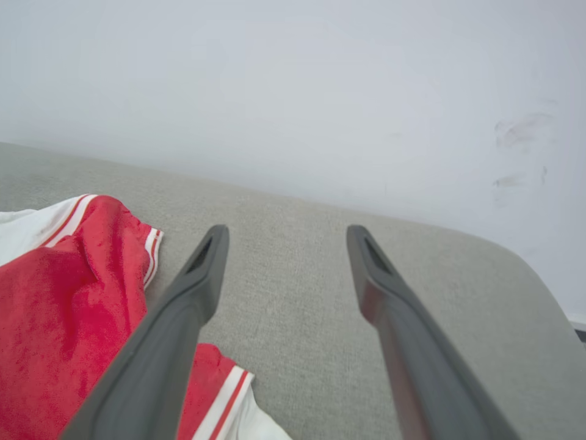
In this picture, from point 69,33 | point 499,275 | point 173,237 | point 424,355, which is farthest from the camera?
point 69,33

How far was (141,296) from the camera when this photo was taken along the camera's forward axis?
9.58 inches

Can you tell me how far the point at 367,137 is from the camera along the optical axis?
0.546 m

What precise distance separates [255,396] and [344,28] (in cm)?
50.4

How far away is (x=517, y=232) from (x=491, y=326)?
0.389 metres

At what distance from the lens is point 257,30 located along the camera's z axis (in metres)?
0.484

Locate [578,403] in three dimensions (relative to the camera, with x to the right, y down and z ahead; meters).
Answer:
(0.245, 0.157, 0.247)

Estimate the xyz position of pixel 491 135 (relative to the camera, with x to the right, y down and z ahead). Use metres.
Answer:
(0.333, -0.142, 0.502)

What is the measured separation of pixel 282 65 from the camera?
507 millimetres

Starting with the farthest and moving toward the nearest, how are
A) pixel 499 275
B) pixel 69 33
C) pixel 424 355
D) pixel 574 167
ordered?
pixel 69 33
pixel 574 167
pixel 499 275
pixel 424 355

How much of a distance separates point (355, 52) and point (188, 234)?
38.6 cm

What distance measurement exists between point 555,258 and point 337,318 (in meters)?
0.591

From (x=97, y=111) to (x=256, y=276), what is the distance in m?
0.595

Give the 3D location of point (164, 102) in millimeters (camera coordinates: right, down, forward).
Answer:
(-260, -237, 588)

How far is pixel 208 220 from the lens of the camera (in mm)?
370

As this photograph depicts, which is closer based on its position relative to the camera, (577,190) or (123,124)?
(577,190)

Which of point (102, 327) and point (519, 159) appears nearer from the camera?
point (102, 327)

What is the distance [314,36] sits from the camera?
1.553ft

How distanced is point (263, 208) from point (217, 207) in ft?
0.205

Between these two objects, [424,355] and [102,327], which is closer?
[424,355]

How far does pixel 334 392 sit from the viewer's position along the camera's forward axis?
228mm

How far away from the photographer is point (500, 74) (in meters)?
0.451

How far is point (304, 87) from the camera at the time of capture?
51.9cm
